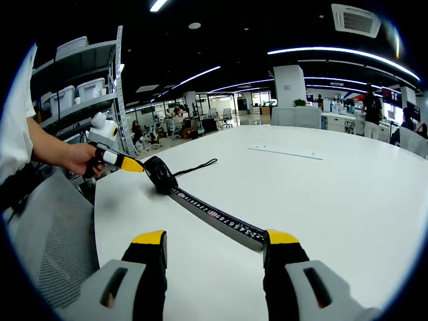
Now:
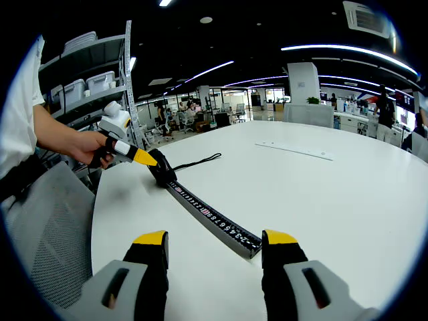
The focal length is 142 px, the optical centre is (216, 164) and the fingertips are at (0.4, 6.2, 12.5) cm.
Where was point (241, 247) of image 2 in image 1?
[251, 241]
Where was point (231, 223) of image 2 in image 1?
[239, 221]
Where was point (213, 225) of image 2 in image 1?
[222, 225]
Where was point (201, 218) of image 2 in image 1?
[209, 220]
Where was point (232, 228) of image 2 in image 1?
[241, 226]
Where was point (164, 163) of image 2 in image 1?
[165, 170]
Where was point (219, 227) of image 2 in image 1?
[228, 226]
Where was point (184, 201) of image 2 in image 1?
[189, 206]
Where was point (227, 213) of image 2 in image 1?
[232, 214]
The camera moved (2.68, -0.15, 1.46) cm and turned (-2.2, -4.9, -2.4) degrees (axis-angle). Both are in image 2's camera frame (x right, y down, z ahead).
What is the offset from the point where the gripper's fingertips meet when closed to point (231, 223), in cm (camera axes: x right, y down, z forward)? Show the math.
Same point in image 1: (239, 221)
Lens distortion: small
Corrected for the turn = (239, 221) rotated by (2.2, 4.9, 2.4) degrees = (249, 217)
Disparity in x = 249 - 231 = 18 px
Pixels from centre = 249 - 216 = 33 px
Depth = (focal length × move right - pixels from centre × move ahead) / disparity = (142 × 2.68 - 33 × 1.46) / 18 = (380.56 - 48.18) / 18 = 332.38 / 18 = 18.5 cm
Right of the camera ≈ 2.0 cm
Down from the camera ≈ 8.1 cm
Offset = (right, down, depth) - fingertips = (2.0, 8.1, 18.5) - (0.4, 6.2, 12.5) = (1.6, 1.9, 6.0) cm
Between the fingers? no
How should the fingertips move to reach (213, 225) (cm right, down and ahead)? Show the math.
Same point in image 1: (222, 225)
Lens distortion: small
Corrected for the turn = (222, 225) rotated by (2.2, 4.9, 2.4) degrees = (232, 219)
Disparity in x = 232 - 213 = 19 px
Pixels from centre = 232 - 216 = 16 px
Depth = (focal length × move right - pixels from centre × move ahead) / disparity = (142 × 2.68 - 16 × 1.46) / 19 = (380.56 - 23.36) / 19 = 357.2 / 19 = 18.8 cm
Right of the camera ≈ -0.4 cm
Down from the camera ≈ 8.6 cm
Offset = (right, down, depth) - fingertips = (-0.4, 8.6, 18.8) - (0.4, 6.2, 12.5) = (-0.8, 2.4, 6.3) cm
Between the fingers? no
